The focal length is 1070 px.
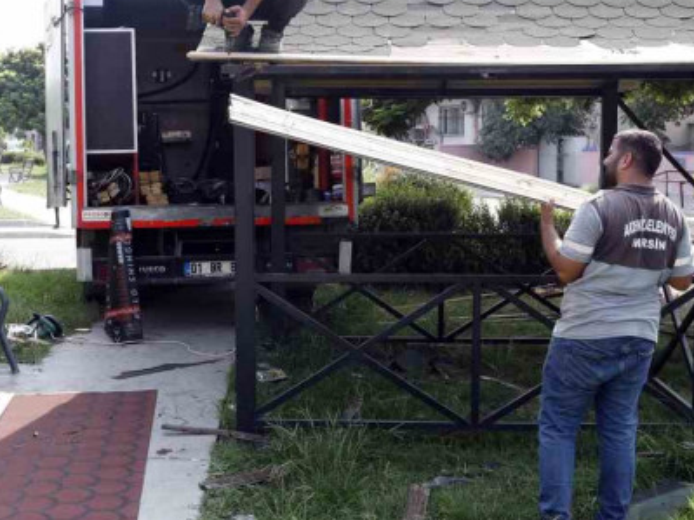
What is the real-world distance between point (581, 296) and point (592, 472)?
1389mm

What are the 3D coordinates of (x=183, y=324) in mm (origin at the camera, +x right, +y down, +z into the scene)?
(-1590, 625, 10356)

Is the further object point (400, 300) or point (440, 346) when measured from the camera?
point (400, 300)

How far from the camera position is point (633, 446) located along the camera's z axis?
474cm

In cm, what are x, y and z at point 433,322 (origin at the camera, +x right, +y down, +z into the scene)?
(83, 60, 1054)

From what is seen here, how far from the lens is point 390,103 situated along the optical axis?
11.5 metres

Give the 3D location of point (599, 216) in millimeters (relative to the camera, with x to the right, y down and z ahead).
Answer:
(1040, -183, 4557)

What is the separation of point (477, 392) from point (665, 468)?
3.29 ft

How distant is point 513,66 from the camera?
19.1 ft

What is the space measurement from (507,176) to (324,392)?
2.45 meters

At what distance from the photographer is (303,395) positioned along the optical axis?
6.86 m

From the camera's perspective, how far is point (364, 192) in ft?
49.1

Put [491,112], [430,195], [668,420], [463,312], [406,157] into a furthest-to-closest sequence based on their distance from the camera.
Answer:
[491,112] > [430,195] > [463,312] > [668,420] > [406,157]

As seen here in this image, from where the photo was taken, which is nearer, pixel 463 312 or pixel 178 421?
pixel 178 421

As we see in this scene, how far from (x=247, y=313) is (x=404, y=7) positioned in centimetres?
218

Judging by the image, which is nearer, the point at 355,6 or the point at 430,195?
the point at 355,6

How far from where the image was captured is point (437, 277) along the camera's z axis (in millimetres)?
5873

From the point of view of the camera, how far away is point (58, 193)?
1073 centimetres

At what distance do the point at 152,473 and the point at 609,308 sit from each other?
2.50 metres

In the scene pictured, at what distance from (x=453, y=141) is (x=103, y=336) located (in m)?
44.8

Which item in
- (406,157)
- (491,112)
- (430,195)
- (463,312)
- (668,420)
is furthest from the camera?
(491,112)

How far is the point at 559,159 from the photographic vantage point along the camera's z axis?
46.1 m

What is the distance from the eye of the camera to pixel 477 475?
5.59 metres
